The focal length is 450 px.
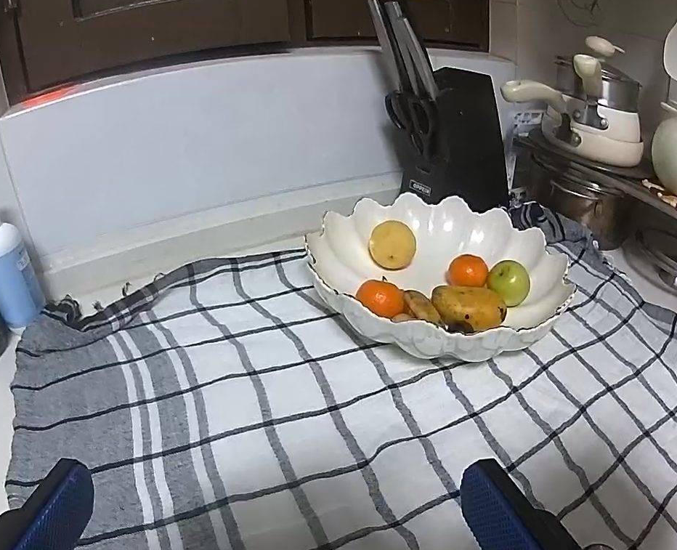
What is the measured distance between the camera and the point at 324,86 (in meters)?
0.562

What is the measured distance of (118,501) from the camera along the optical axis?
0.883 feet

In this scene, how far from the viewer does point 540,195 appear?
66.4 cm

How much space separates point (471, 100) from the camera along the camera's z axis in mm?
533

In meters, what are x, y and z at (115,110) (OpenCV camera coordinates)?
(-0.249, -0.199, 0.448)

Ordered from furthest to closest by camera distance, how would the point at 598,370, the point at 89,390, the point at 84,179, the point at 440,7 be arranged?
the point at 440,7
the point at 84,179
the point at 598,370
the point at 89,390

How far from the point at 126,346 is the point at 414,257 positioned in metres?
0.353

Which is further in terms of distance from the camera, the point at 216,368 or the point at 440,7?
the point at 440,7

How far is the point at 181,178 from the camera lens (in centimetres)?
53.1

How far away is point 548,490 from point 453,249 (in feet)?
1.083

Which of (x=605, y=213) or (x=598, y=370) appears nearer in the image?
(x=598, y=370)

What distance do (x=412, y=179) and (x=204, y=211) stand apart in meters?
0.290

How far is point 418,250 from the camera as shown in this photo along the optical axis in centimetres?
56.0

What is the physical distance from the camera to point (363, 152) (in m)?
0.642

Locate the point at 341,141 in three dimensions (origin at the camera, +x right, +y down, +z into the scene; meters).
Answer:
(0.008, -0.189, 0.615)

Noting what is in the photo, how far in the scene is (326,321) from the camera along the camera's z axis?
0.463 m

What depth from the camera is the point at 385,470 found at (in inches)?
12.07

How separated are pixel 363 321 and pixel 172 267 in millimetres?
300

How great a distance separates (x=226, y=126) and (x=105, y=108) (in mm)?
151

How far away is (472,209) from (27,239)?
0.596 meters

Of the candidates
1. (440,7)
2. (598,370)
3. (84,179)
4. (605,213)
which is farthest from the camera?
(440,7)

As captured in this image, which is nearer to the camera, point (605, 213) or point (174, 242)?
point (174, 242)

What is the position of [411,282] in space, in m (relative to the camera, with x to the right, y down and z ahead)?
(0.085, 0.008, 0.516)
